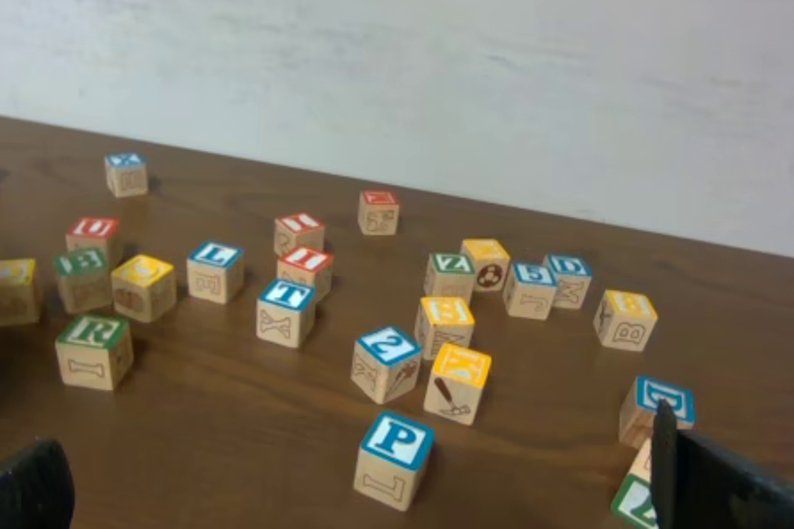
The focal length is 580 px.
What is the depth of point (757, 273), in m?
0.540
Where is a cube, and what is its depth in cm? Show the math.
Position in the image: (401, 437)
Endpoints: (375, 498), (409, 419)
Apparent span = sqrt((409 - 375)**2 + (498 - 419)**2) = 86 px
Physical span ~ 4.1 cm
Depth = focal length * physical span / apparent span = 580 * 4.1 / 86 = 27.7 cm
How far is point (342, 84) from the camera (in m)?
0.583
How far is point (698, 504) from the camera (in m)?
0.085
